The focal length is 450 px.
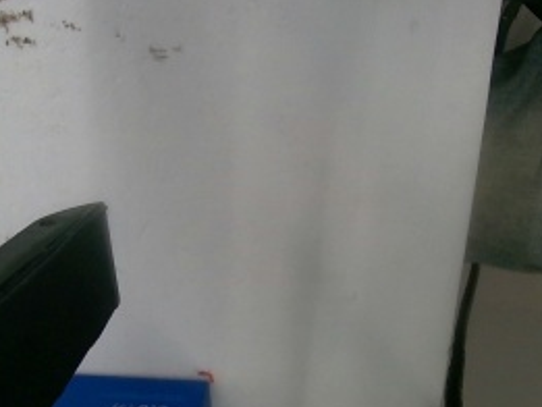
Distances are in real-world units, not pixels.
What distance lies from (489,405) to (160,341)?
3.296 feet

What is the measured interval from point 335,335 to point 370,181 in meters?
0.09

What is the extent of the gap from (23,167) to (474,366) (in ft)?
3.32

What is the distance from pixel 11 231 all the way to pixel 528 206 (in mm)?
354

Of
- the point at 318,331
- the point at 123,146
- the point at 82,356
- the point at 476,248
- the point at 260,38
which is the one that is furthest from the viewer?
the point at 476,248

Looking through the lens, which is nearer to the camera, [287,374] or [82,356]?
[82,356]

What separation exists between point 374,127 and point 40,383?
190 millimetres

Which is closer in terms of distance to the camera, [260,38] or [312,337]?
[260,38]

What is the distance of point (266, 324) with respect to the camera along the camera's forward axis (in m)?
0.26

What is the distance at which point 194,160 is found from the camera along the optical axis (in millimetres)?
238

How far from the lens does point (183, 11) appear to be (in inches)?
8.50

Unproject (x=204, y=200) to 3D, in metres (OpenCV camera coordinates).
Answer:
(-0.035, -0.002, 0.244)

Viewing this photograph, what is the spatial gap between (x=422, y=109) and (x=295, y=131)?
6.4 centimetres

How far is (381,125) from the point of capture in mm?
225

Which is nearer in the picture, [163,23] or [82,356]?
[82,356]

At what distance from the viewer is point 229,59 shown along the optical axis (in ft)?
0.73

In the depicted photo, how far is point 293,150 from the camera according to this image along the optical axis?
232 millimetres

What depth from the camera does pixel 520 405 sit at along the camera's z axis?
3.286ft

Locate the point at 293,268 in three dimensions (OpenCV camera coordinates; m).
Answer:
(0.013, 0.037, 0.252)

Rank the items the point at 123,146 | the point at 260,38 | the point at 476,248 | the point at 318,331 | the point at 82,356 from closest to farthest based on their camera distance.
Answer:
1. the point at 82,356
2. the point at 260,38
3. the point at 123,146
4. the point at 318,331
5. the point at 476,248

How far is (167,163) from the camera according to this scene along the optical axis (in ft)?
0.79

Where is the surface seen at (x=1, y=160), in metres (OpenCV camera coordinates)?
(-0.144, -0.023, 0.245)

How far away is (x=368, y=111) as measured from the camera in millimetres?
224
